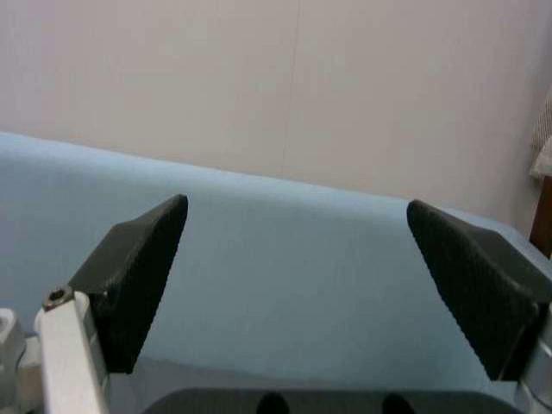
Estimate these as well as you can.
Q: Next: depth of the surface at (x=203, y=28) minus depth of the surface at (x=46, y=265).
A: 33.5 cm
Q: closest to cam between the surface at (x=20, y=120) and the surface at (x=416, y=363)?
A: the surface at (x=416, y=363)
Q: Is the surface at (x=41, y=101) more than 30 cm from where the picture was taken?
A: yes
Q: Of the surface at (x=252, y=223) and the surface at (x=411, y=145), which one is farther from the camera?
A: the surface at (x=411, y=145)
